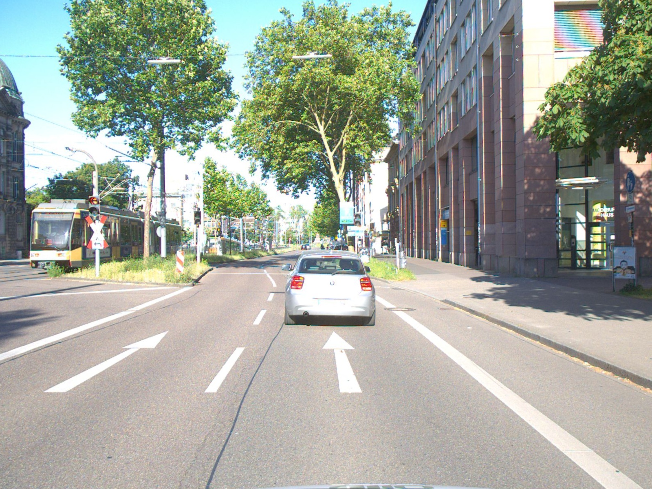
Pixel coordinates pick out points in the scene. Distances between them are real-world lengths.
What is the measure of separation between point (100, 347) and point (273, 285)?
51.5 feet

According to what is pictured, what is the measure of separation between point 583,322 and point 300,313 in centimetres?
529

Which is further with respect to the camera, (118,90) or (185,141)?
(185,141)

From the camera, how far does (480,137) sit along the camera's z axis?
112ft

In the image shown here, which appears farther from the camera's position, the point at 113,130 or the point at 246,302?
the point at 113,130

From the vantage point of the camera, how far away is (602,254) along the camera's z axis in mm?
33490

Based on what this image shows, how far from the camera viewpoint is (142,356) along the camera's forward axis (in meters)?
9.10

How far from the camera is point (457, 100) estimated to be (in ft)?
141

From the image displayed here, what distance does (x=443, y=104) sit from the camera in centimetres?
4624

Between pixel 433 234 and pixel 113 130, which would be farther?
pixel 433 234

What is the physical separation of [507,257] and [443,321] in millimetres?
17235

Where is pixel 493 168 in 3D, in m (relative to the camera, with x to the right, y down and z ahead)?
(8.65, -3.75, 33.64)

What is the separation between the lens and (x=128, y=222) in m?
40.1

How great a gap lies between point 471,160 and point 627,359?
105 feet

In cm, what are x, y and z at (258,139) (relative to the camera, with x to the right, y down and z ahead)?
(-484, -724, 4785)

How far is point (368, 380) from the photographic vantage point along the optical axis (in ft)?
24.7

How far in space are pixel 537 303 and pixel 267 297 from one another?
7785mm

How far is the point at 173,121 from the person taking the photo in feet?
112

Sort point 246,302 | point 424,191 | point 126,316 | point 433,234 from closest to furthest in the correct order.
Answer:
point 126,316
point 246,302
point 433,234
point 424,191

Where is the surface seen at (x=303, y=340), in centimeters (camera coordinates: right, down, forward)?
(-36, 147, 1064)

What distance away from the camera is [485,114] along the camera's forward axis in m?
33.7

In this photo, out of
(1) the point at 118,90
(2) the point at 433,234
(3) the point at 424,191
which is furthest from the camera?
(3) the point at 424,191

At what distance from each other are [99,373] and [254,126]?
135ft
